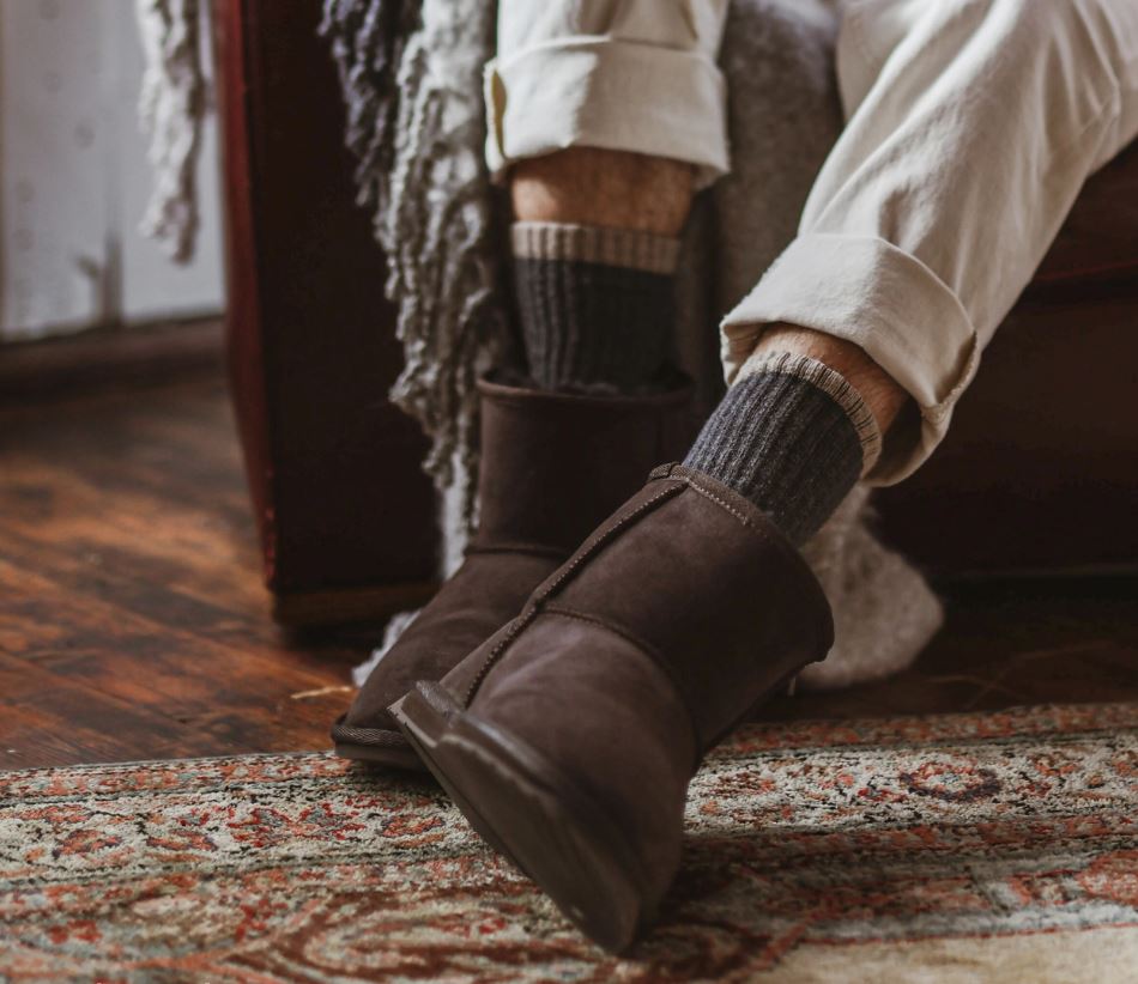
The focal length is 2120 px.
Looking at this photo, what's the depth of the rolled trouser cuff near (x=871, y=322) in cm?
=> 130 cm
Looking at this photo, what's the depth of the surface at (x=675, y=168) in cm?
=> 148 cm
Looking at this photo, what's the depth of the boot sole near (x=530, y=817) in cm?
=> 114 cm
